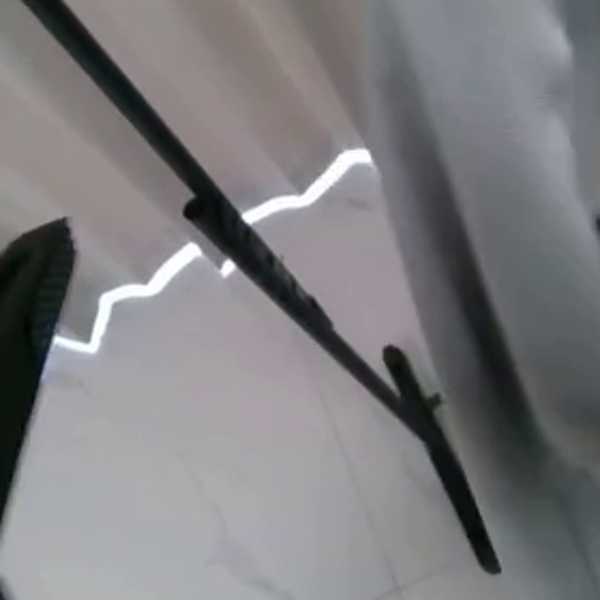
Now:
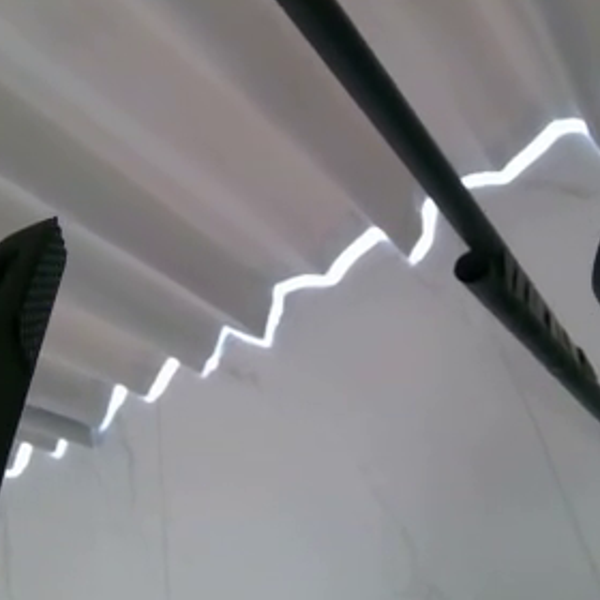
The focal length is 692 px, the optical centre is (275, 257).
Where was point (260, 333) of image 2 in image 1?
[86, 339]
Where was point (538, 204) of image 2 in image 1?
[332, 221]
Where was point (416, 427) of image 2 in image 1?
[226, 417]
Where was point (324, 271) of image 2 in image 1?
[146, 281]
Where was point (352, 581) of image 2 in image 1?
[167, 561]
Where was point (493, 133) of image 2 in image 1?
[293, 161]
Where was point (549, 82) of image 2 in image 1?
[334, 114]
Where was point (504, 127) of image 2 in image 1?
[302, 155]
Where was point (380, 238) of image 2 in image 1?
[196, 254]
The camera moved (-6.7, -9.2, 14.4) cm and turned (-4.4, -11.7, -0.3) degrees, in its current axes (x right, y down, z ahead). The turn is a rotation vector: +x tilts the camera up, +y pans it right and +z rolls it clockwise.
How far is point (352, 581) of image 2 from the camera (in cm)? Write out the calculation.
Match in image 1: (167, 561)
Lens distortion: small
With the camera's turn undone = (167, 561) rotated by (4.4, 11.7, 0.3) degrees = (309, 496)
Parallax in y = 496 − 581 = -85 px
Pixels from centre = 496 − 257 = 239 px
Depth = (focal length × move down − pixels from centre × move ahead) / parallax = (692 × (-9.2) − 239 × 14.4) / (-85) = (-6366.4 − 3441.6) / (-85) = -9808 / (-85) = 115.4 cm
